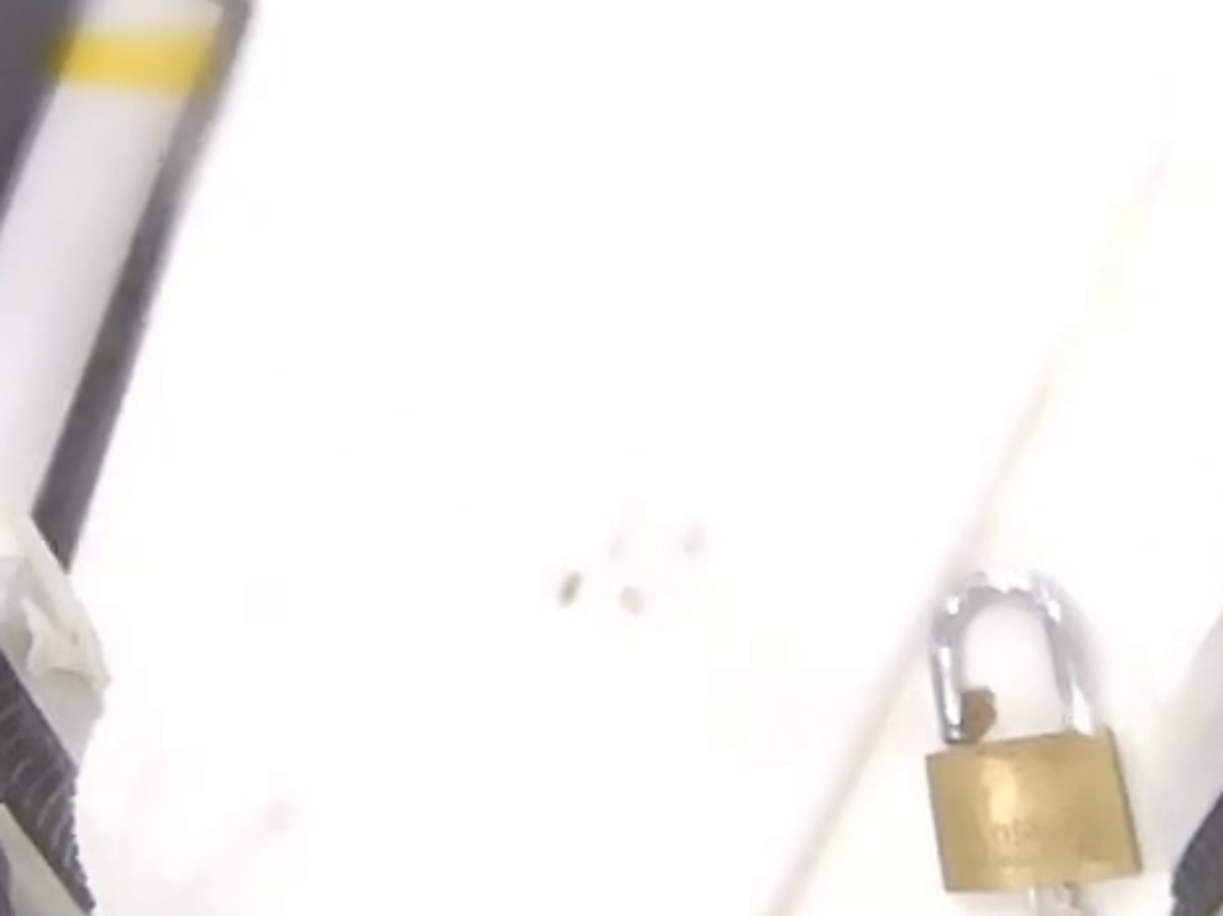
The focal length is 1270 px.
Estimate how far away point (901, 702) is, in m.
0.321
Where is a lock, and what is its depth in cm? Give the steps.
Location: (1016, 807)
Edge pixels: (989, 574), (1045, 889)
Span in the image = sqrt((1045 - 989)**2 + (889 - 574)**2) = 320 px
Physical span ~ 7.5 cm
Depth = focal length * physical span / span in the image = 1270 * 7.5 / 320 = 29.8 cm
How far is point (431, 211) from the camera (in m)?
0.480
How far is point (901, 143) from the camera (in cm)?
36.5
